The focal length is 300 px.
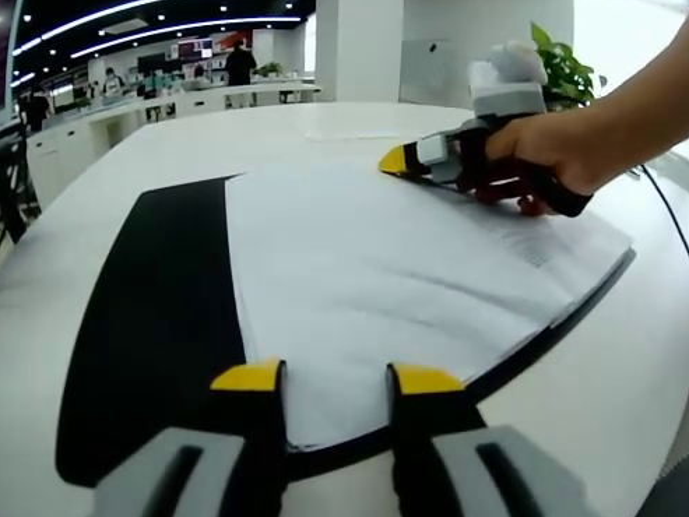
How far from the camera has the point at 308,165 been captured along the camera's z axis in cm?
33.8

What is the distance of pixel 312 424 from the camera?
104 mm

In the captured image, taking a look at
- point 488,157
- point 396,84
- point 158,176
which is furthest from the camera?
point 396,84

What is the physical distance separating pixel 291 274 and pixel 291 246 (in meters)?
0.031

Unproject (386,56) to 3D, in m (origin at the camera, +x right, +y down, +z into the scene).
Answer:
(0.441, -2.007, 2.426)

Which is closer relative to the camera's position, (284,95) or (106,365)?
(106,365)

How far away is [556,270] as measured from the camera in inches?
6.82

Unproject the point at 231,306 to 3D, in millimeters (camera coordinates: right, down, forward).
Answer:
(-63, 28, 156)

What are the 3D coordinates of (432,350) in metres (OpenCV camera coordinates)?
(0.042, 0.044, 0.132)

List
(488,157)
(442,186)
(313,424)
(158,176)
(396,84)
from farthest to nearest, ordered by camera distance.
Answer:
(396,84) > (158,176) > (442,186) > (488,157) > (313,424)

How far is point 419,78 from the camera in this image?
2976 mm

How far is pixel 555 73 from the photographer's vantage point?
552 millimetres

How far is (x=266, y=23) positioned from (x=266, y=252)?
23.564 feet

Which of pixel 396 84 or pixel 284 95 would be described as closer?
pixel 396 84

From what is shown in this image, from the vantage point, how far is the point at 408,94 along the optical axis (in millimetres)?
3232

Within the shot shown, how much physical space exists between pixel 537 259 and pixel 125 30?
7.069 m

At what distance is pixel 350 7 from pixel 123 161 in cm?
269.3

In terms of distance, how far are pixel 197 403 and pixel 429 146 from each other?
0.255m

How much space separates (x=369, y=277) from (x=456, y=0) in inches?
144.10

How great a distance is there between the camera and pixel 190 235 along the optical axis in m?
0.214

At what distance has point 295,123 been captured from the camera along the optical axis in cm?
59.9

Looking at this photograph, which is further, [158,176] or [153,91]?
[153,91]

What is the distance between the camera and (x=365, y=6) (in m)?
2.018
